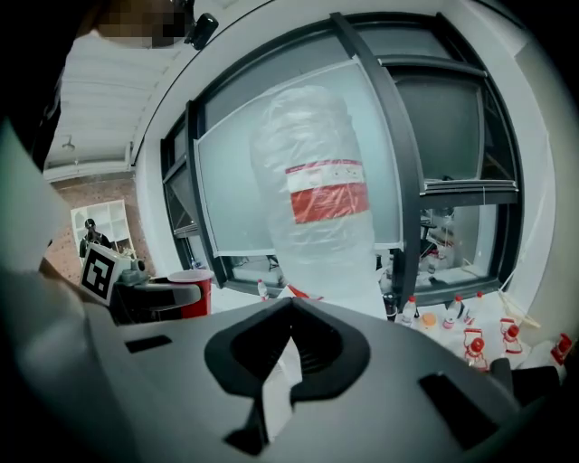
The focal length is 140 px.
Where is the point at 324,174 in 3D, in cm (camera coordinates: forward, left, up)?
(21.0, -5.2, 9.2)

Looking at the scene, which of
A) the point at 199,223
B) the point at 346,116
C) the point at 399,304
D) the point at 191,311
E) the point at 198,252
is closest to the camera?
the point at 191,311

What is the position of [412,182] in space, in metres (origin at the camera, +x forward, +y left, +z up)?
(0.525, -0.586, 0.238)

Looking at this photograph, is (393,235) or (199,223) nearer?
(393,235)

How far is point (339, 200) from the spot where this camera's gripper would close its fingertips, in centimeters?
17.6

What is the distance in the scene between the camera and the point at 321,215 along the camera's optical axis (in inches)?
8.80

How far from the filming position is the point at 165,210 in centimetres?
159.2

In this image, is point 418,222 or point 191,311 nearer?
point 191,311

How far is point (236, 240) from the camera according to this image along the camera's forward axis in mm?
1204

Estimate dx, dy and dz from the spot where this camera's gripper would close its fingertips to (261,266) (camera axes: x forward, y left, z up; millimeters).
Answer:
(1223, 297, -302)

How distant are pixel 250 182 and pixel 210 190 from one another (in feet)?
1.747

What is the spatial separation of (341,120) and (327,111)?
0.106ft

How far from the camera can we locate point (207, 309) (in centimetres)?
18.4

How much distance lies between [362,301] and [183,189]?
2.142 meters

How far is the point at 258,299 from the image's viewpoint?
1130mm

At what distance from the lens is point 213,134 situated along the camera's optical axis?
1.045 meters

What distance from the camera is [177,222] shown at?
171.3 centimetres

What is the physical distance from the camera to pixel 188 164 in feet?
3.759

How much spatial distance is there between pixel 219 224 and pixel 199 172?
0.609 metres

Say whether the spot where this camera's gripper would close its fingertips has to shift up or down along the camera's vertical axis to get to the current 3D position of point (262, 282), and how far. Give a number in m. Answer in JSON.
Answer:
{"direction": "down", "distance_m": 0.360}

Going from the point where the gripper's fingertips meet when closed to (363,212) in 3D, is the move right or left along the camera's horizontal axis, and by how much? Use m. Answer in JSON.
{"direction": "right", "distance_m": 0.140}

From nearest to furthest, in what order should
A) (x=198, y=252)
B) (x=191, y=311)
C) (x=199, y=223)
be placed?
(x=191, y=311), (x=199, y=223), (x=198, y=252)

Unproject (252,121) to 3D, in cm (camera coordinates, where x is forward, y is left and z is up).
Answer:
(86.4, 30.1, 83.5)

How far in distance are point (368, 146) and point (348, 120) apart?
579 millimetres

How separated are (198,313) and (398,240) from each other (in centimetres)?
92.2

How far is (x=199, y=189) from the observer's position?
1240 mm

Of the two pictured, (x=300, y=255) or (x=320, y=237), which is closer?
(x=320, y=237)
